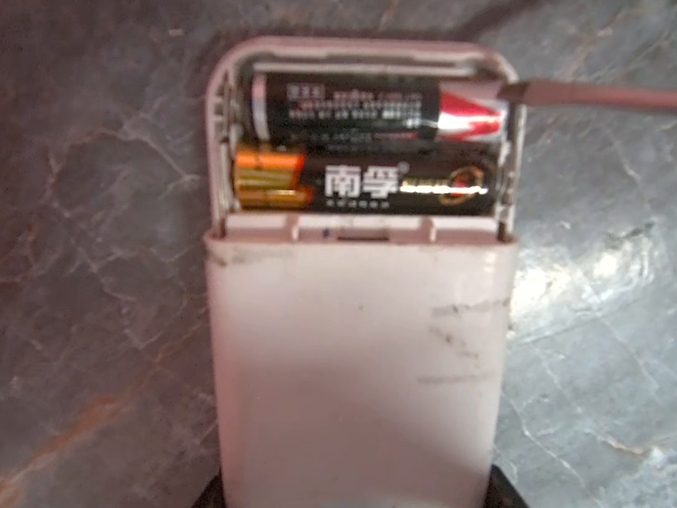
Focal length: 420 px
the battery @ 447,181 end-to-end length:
4.5 centimeters.
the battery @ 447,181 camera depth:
7.0 centimeters.
